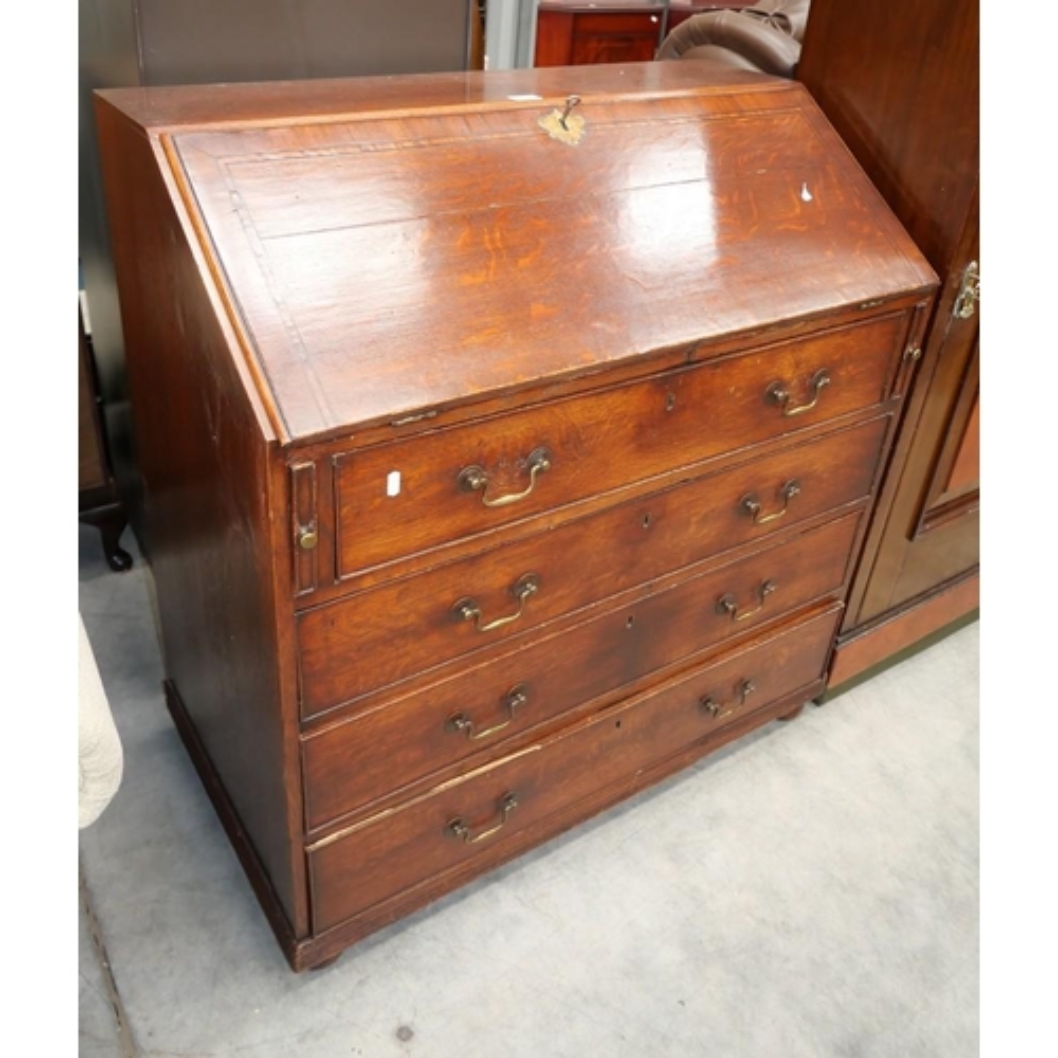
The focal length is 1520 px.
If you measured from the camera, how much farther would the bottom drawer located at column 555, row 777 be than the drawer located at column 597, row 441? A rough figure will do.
1 ft.
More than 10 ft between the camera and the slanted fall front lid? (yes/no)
No.
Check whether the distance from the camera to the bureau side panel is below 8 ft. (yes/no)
Yes.
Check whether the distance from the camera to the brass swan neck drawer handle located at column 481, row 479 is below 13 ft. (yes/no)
Yes.
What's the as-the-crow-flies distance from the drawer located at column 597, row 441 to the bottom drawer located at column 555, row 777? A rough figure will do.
2 ft.
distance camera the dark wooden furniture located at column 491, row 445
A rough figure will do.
6 ft.
